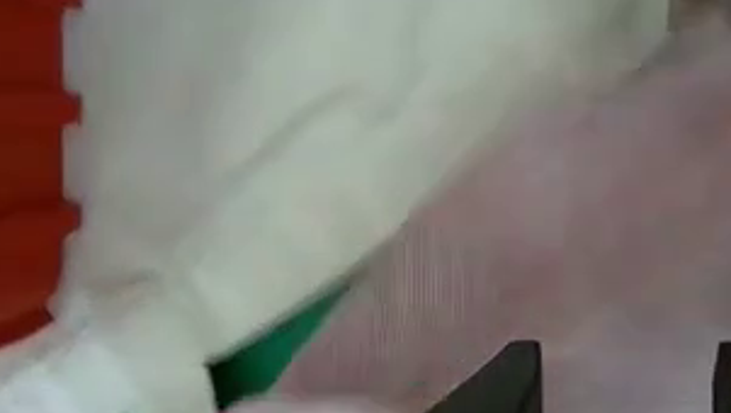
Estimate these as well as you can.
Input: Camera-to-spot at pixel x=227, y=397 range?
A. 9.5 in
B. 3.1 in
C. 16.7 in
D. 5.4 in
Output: A
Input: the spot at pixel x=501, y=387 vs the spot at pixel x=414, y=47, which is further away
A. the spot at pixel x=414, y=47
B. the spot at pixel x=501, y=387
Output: A
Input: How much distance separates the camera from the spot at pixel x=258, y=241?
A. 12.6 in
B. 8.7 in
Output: B
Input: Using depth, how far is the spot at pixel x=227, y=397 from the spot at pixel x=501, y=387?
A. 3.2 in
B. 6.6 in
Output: B
